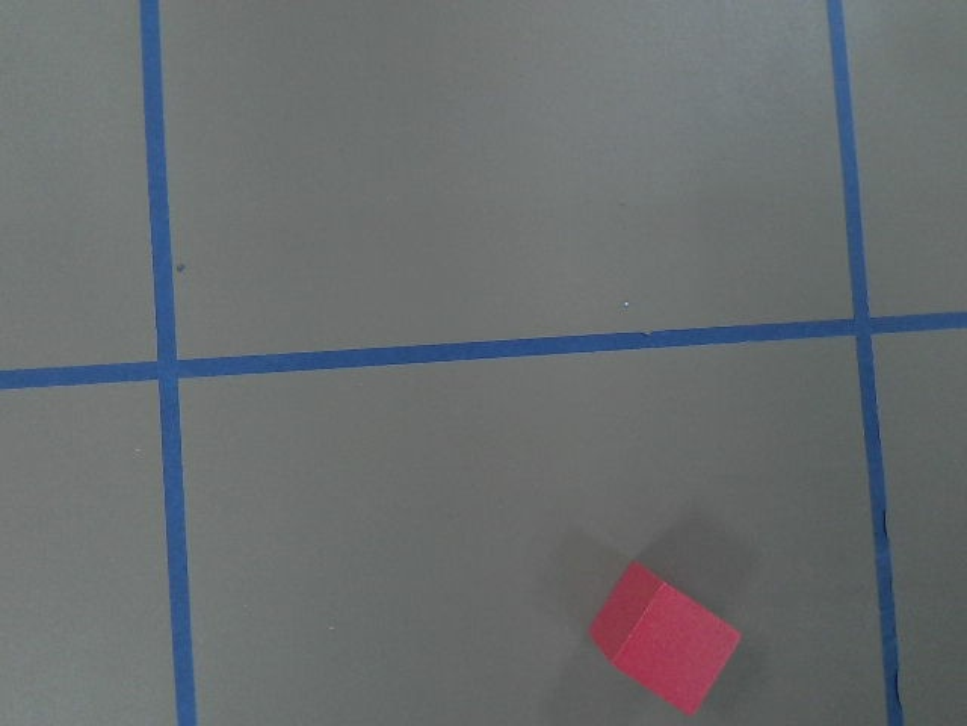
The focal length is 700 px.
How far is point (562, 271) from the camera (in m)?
0.41
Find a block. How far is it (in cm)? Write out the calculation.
Pixel: (653, 631)
Endpoints: (606, 601), (717, 675)
Apparent size = √((717 - 606)² + (675 - 601)²) = 133 px
Actual size ≈ 6.8 cm
Depth = focal length · actual size / apparent size = 700 · 6.8 / 133 = 35.8 cm
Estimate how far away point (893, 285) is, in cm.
42.6
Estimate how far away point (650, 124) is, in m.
0.41
